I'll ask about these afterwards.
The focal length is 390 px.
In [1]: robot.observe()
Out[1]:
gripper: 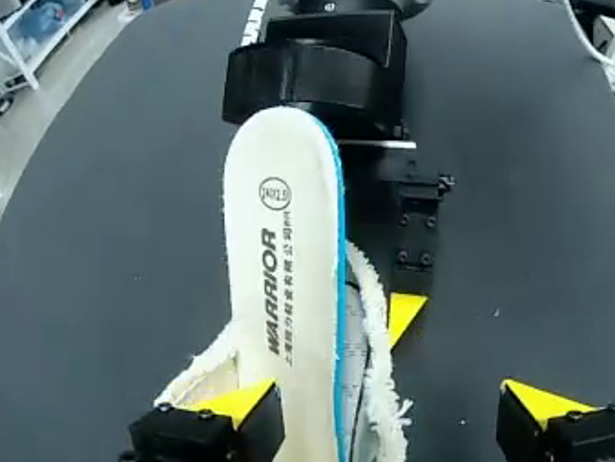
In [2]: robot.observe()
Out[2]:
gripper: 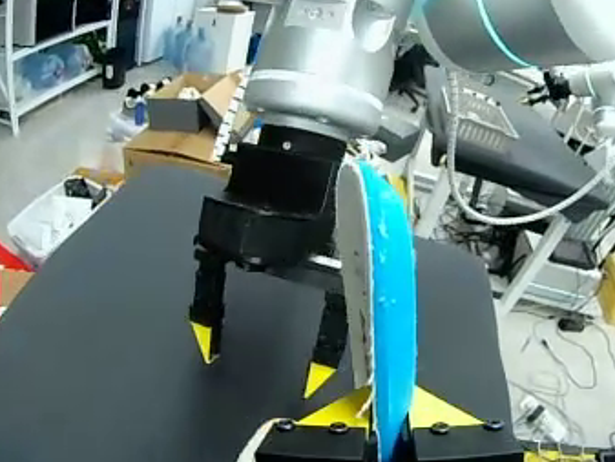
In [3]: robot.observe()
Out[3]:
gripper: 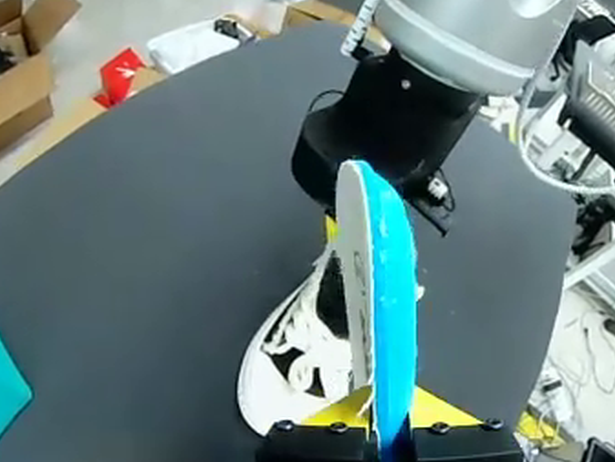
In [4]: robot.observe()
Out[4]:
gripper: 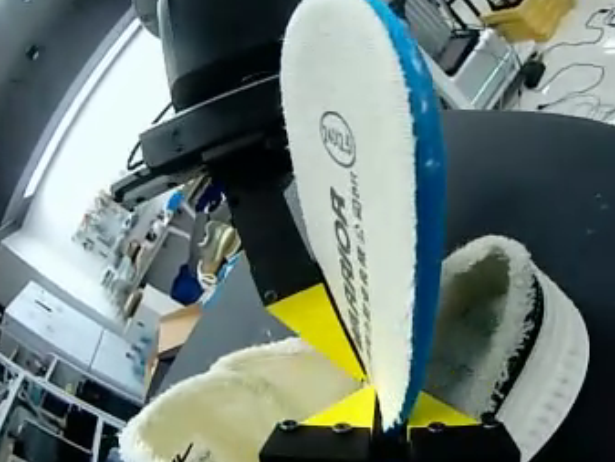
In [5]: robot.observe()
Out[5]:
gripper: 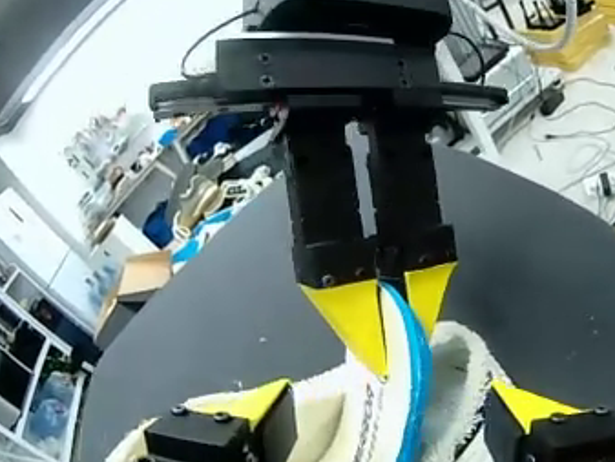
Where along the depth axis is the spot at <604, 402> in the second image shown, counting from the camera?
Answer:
Close to 123.1 centimetres.
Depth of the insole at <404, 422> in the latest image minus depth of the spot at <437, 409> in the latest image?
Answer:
I'd say -2.0 centimetres.
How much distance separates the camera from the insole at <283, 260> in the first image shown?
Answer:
Roughly 12.9 centimetres.
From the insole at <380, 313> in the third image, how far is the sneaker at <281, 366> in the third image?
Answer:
roughly 24.4 centimetres
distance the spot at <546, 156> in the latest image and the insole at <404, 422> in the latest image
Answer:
About 152.8 centimetres, straight-line.
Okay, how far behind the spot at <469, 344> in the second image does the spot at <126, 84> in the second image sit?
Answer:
By about 254.9 centimetres.
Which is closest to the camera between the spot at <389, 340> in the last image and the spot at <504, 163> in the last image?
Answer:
The spot at <389, 340> in the last image, it seems.
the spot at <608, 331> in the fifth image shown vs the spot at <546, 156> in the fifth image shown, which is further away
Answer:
The spot at <546, 156> in the fifth image shown is further.
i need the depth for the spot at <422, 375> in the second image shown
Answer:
About 44.8 centimetres.
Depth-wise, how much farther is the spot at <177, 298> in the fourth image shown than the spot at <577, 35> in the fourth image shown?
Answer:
Roughly 272.9 centimetres farther from the camera.
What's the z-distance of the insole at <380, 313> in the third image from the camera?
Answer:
It's roughly 9.0 centimetres from the lens.
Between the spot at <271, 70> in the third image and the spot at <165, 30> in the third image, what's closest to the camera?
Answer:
The spot at <271, 70> in the third image.
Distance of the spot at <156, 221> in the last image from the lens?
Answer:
Somewhere near 404.8 centimetres.
